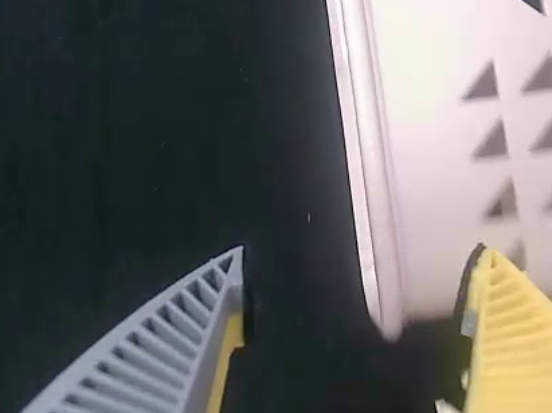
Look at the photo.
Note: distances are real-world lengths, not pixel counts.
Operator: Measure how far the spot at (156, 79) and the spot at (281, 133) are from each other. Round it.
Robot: roughly 5 centimeters
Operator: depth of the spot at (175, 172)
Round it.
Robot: roughly 23 centimeters
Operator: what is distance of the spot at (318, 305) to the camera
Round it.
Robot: roughly 22 centimeters
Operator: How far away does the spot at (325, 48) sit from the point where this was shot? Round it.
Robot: roughly 23 centimeters
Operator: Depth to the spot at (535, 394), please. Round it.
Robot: roughly 9 centimeters
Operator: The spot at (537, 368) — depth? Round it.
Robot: roughly 10 centimeters
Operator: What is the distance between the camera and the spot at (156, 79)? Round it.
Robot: roughly 23 centimeters
